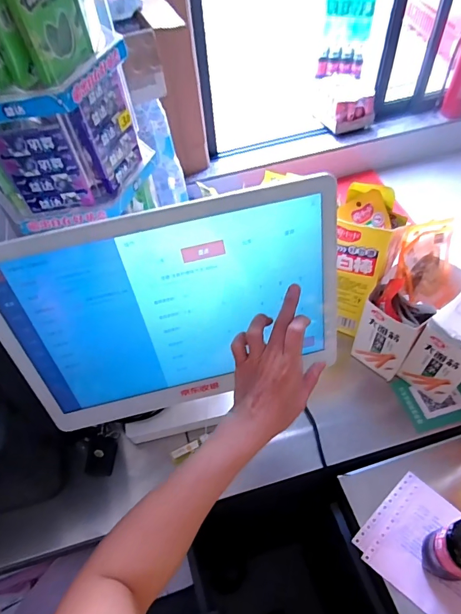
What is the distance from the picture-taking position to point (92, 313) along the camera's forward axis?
16.85 inches

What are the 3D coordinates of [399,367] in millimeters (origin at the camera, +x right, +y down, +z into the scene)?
(268, 103, 607)

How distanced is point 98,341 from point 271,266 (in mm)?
207

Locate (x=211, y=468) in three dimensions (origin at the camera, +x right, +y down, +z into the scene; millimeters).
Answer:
(-18, 160, 359)

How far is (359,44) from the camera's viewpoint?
7.391ft

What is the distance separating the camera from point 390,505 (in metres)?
0.493

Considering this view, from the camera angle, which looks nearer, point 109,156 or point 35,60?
point 35,60

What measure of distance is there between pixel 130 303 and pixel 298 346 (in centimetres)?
18.1

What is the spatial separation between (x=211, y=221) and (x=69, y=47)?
18.8cm

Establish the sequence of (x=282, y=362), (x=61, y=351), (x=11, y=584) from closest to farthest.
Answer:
(x=282, y=362) → (x=61, y=351) → (x=11, y=584)

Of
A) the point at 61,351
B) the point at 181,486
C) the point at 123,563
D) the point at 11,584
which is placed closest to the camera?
the point at 123,563

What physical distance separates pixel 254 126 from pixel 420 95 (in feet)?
2.963

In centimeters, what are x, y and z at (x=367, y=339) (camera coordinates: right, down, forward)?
(21.0, 5.7, 59.6)

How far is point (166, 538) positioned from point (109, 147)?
415 millimetres

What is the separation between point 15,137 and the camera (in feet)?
1.441

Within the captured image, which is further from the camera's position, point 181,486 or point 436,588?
point 436,588

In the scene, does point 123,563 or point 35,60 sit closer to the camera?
point 123,563

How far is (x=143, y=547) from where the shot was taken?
31.1cm

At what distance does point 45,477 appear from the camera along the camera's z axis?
1.729 feet

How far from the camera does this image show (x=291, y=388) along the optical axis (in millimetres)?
391

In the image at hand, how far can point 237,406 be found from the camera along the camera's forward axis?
405mm

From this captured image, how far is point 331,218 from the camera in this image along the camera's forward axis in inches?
16.92

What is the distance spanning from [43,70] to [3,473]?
426mm
